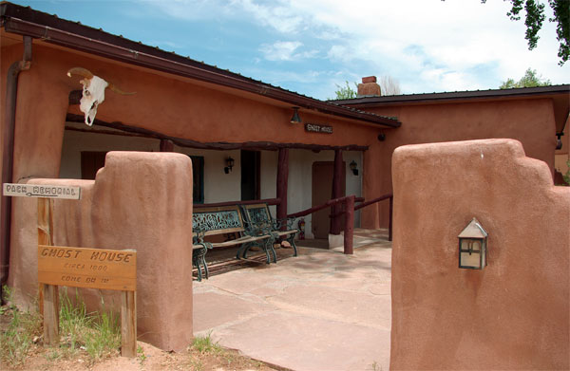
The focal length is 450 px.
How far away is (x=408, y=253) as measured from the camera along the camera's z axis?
2693 mm

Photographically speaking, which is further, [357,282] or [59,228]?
[357,282]

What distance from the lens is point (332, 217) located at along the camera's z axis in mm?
9250

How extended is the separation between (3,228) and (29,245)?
44 centimetres

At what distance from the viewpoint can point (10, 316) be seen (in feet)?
14.0

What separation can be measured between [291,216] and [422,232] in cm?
574

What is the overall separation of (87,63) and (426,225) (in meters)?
4.22

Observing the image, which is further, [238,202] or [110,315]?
[238,202]

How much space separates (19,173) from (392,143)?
8.67 m

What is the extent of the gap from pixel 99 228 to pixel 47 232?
396 millimetres

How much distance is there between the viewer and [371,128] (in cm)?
1119

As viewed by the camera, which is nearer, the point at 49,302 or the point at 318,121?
the point at 49,302

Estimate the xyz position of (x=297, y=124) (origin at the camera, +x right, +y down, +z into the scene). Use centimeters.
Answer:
(25, -118, 870)

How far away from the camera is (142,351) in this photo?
3.40m

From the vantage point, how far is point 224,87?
21.4ft

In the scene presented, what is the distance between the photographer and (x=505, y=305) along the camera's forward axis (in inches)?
93.9

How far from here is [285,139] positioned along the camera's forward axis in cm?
852

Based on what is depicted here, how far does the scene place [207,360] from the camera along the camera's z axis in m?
3.39

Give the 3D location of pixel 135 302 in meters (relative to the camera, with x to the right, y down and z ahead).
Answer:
(-1.11, 0.87, 3.34)

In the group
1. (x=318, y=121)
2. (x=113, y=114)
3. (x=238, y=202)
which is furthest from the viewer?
(x=318, y=121)

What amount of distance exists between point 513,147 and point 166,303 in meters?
2.65

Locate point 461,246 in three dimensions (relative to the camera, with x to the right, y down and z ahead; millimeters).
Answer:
(962, 332, 2449)

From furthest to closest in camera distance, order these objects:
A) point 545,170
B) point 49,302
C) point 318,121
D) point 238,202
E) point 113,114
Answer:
point 318,121 → point 238,202 → point 113,114 → point 49,302 → point 545,170
